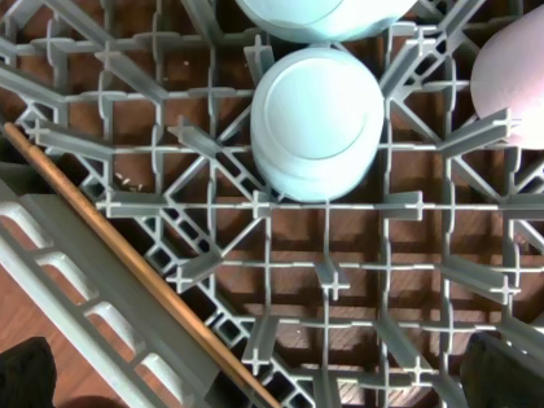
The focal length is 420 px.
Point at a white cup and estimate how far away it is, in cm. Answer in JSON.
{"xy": [317, 118], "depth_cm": 17.8}
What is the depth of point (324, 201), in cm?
26.5
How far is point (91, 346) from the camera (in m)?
0.20
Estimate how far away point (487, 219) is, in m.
0.27
